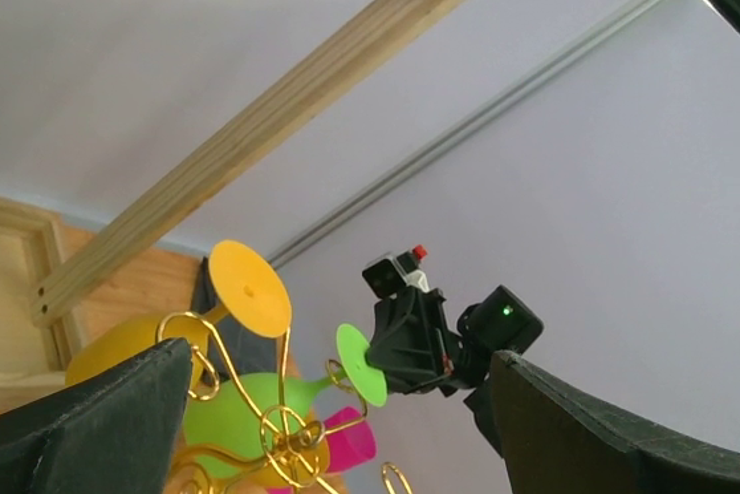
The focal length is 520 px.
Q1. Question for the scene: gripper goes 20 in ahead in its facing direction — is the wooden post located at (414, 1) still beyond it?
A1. no

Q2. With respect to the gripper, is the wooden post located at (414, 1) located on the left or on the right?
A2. right

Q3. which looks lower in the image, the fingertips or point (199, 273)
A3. the fingertips

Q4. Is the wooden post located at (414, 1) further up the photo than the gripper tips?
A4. yes

